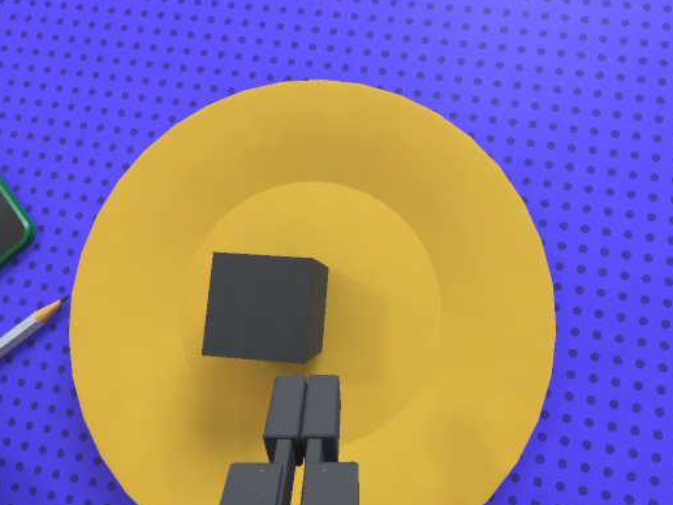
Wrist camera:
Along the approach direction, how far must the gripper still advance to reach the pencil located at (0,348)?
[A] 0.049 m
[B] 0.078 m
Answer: [B] 0.078 m
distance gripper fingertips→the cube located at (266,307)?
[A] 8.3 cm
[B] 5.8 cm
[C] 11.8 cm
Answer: [B] 5.8 cm
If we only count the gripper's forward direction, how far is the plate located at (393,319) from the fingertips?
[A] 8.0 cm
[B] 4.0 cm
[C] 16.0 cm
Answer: [A] 8.0 cm
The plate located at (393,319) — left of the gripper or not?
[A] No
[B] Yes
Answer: [A] No
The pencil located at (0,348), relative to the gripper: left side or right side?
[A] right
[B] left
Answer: [B] left
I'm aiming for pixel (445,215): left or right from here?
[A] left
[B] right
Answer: [B] right
